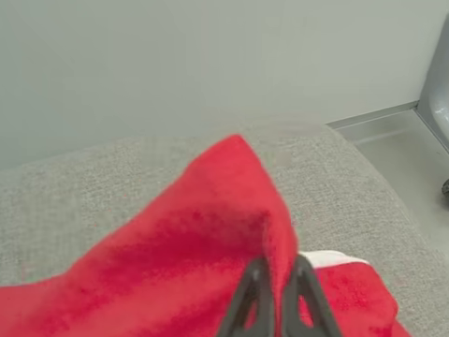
In this image, which is closer: point (217, 104) or point (179, 2)?
A) point (217, 104)
B) point (179, 2)
B) point (179, 2)
How far does the camera sit from point (316, 52)?
A) 663 millimetres
B) 2204 millimetres
C) 1209 millimetres
D) 4019 millimetres
A) 663 millimetres
Range to point (244, 78)?
A) 1516 millimetres
B) 657 millimetres
C) 998 millimetres
D) 432 millimetres
B) 657 millimetres
Quick one: depth of point (179, 92)?
A) 1007 millimetres
B) 408 millimetres
C) 641 millimetres
D) 260 millimetres
C) 641 millimetres
What's the depth to point (243, 11)?
A) 1029 millimetres
B) 591 millimetres
B) 591 millimetres
